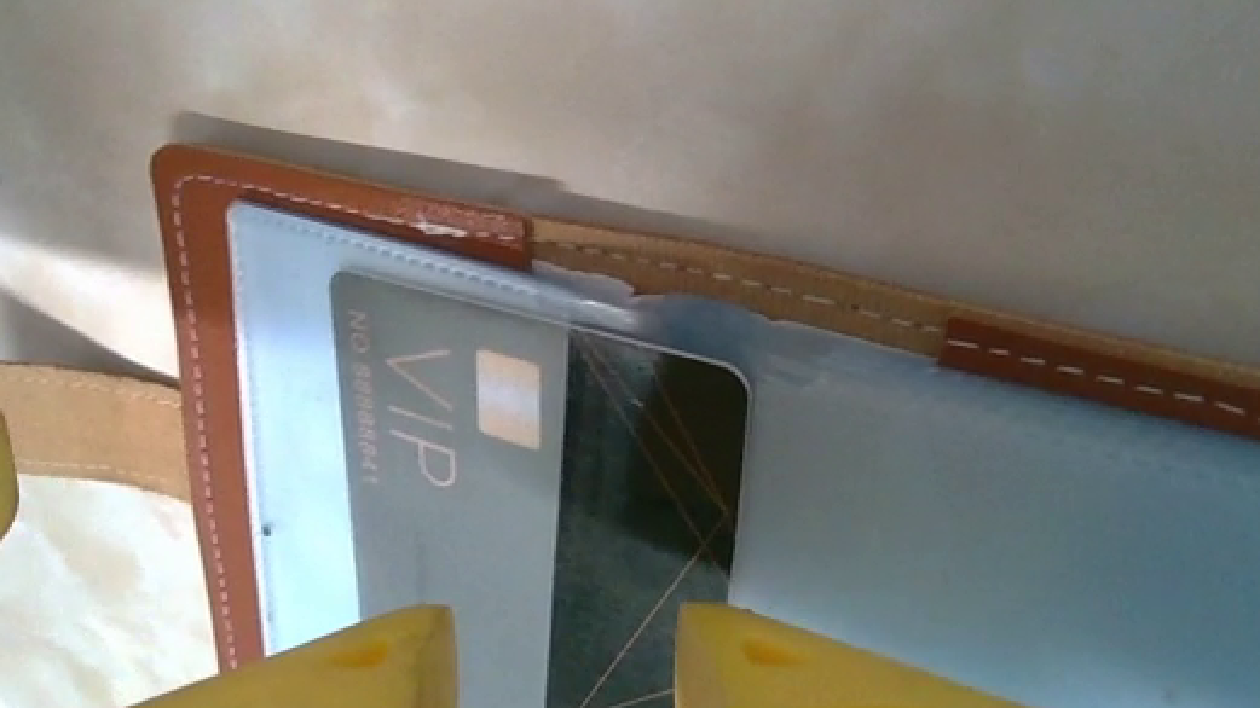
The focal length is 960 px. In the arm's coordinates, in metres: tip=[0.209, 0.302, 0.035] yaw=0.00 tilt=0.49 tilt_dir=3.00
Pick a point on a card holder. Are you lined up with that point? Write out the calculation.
Card holder: pixel (1074, 520)
Where the gripper would land: (641, 548)
Offset right in the image ≈ 0.042 m
Offset up in the image ≈ 0.015 m
Image right, in the arm's axes = (cos(yaw), sin(yaw)) = (cos(0.00), sin(0.00)) = (1.000, 0.000)
Image up, in the arm's axes = (-sin(yaw), cos(yaw)) = (0.000, 1.000)
Move = offset right * image right + offset up * image up = 0.042 * (1.000, 0.000) + 0.015 * (0.000, 1.000) = (0.042, 0.015) m
New position = tip + move = (0.209, 0.302) + (0.042, 0.015) = (0.251, 0.317) m
Distance to move = sqrt(0.042^2 + 0.015^2) = 0.045 m
Lined up (within 0.02 m)? 0.045 >= 0.02, so no
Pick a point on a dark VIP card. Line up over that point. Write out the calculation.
Dark VIP card: pixel (542, 472)
Where the gripper would land: (641, 548)
Offset right in the image ≈ -0.012 m
Offset up in the image ≈ 0.006 m
Image right, in the arm's axes = (cos(yaw), sin(yaw)) = (cos(0.00), sin(0.00)) = (1.000, 0.000)
Image up, in the arm's axes = (-sin(yaw), cos(yaw)) = (0.000, 1.000)
Move = offset right * image right + offset up * image up = -0.012 * (1.000, 0.000) + 0.006 * (0.000, 1.000) = (-0.012, 0.006) m
New position = tip + move = (0.209, 0.302) + (-0.012, 0.006) = (0.197, 0.308) m
Distance to move = sqrt((-0.012)^2 + 0.006^2) = 0.013 m
Already lined up (within 0.02 m)? 0.013 < 0.02, so yes
